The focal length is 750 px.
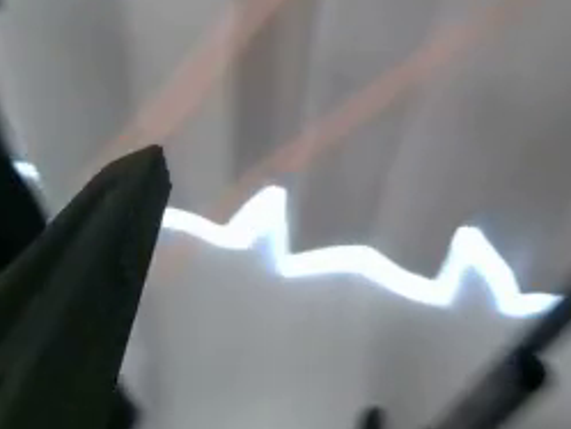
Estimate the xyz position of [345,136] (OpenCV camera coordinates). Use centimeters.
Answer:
(8.9, -11.4, 106.5)

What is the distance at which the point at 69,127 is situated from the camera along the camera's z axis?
1142mm

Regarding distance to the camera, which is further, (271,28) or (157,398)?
(157,398)

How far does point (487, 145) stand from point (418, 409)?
45.8cm

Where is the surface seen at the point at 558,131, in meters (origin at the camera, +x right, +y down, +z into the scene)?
(0.373, -0.113, 0.965)

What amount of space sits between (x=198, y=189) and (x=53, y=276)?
1109 mm

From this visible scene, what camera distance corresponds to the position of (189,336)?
48.25 inches

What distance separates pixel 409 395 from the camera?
3.971 ft

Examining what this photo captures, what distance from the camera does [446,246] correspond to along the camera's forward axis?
49.67 inches

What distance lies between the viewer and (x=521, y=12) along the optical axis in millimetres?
802

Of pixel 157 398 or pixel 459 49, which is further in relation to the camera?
pixel 157 398

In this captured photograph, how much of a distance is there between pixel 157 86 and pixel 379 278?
0.506 metres

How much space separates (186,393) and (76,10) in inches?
23.14

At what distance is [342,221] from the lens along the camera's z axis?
1.258 meters

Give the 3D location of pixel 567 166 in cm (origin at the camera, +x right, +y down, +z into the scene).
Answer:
(40.8, -7.0, 102.2)

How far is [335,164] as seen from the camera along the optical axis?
1.131 meters

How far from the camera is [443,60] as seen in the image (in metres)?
0.894

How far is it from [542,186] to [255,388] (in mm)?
547

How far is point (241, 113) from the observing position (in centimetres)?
107.7

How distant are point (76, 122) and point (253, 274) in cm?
37.7

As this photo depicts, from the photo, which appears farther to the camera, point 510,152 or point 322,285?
point 322,285
